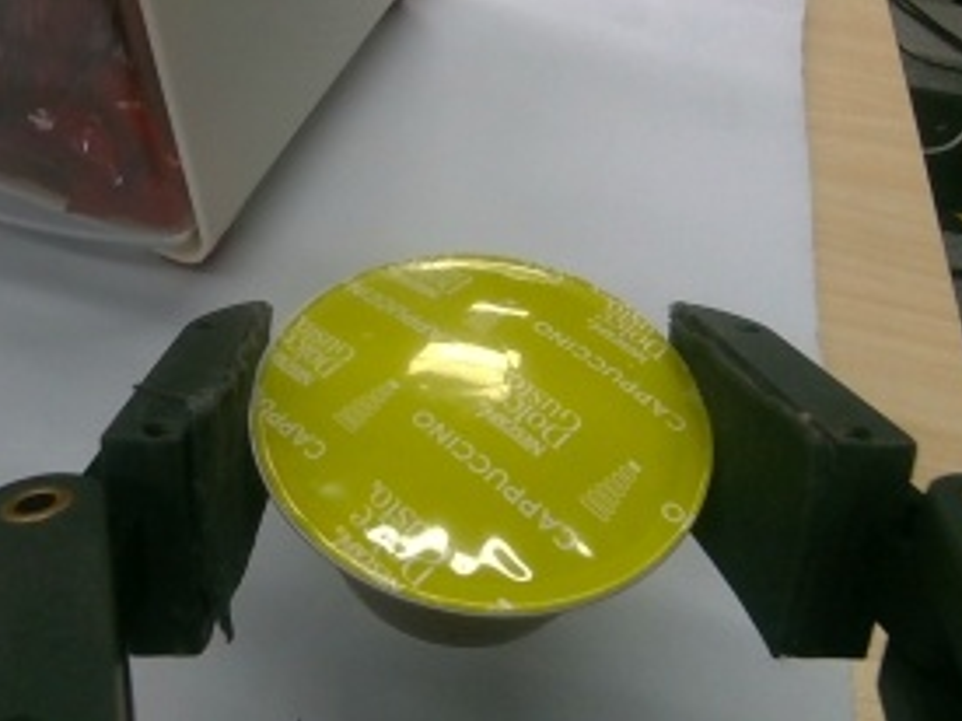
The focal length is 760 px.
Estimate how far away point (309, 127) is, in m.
0.214
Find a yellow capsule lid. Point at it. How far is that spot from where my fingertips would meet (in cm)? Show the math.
Where the fingertips would meet: at (456, 362), depth: about 11.2 cm
Yellow capsule lid: at (477, 418), depth: about 8.6 cm
Forward = object depth - fingertip depth = 8.6 - 11.2 = -2.6 cm
Right of the fingertips: about 0.0 cm
Down from the fingertips: about 0.4 cm
Distance = sqrt(forward^2 + right^2 + down^2) = sqrt((-2.6)^2 + 0.0^2 + 0.4^2) = 2.6 cm
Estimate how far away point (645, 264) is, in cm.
18.6
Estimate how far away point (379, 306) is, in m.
0.097
